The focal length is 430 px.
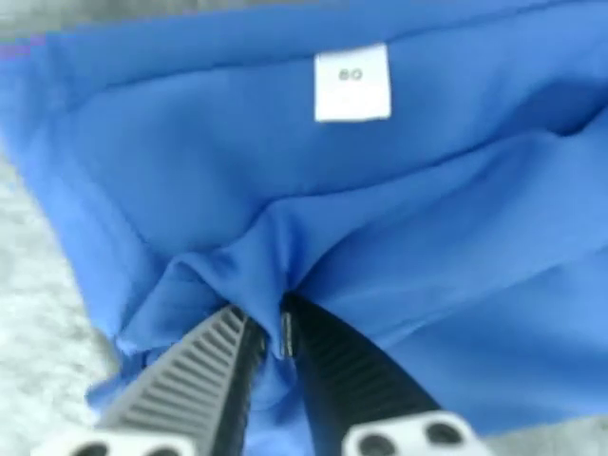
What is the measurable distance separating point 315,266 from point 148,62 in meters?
0.07

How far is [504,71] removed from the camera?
3.95 inches

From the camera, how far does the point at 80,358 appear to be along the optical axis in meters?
0.14

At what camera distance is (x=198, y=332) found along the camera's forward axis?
104mm

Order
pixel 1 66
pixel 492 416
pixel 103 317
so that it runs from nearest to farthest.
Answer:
pixel 1 66, pixel 103 317, pixel 492 416

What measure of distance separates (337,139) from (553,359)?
98mm

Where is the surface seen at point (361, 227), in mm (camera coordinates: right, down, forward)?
(16, -1, 114)

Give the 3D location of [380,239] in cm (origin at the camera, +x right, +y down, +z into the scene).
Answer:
(2.1, 0.3, 11.6)

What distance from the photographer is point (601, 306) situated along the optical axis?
0.425ft

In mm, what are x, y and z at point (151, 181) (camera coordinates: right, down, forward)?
(-36, -11, 103)

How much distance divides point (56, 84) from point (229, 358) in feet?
0.23

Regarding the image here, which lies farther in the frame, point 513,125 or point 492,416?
point 492,416

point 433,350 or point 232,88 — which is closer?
point 232,88

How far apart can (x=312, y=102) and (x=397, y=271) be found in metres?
0.05

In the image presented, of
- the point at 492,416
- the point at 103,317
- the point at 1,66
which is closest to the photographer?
the point at 1,66

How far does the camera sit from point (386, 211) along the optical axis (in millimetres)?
113

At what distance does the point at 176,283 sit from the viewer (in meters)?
0.12

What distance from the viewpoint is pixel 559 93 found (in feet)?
0.34

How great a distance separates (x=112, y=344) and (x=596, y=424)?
18.8cm

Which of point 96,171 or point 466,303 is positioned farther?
point 466,303

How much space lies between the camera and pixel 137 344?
11.7 cm

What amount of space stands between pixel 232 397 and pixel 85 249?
5.4cm

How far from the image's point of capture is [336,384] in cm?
9.0
